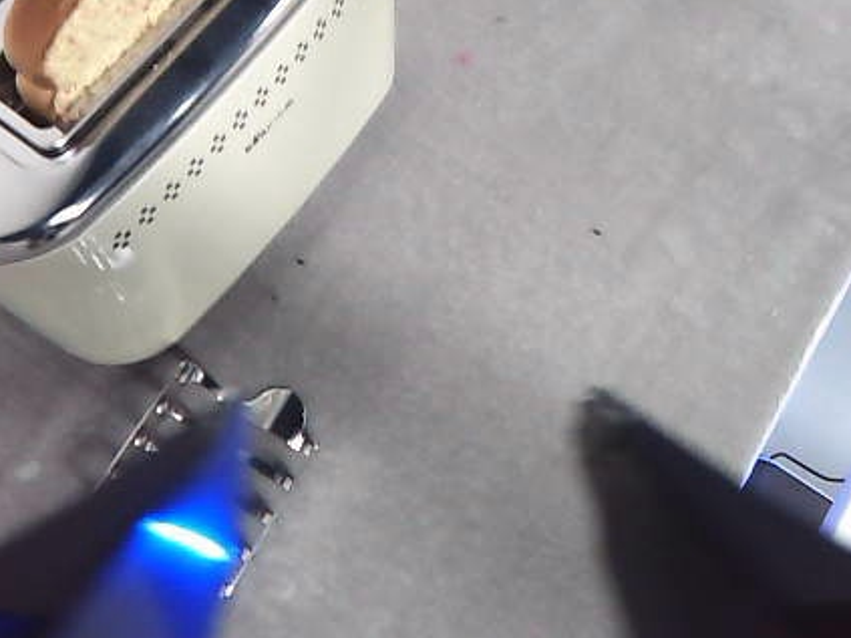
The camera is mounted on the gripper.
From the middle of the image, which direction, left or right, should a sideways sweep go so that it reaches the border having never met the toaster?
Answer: right
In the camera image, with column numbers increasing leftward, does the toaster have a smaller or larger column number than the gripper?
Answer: larger
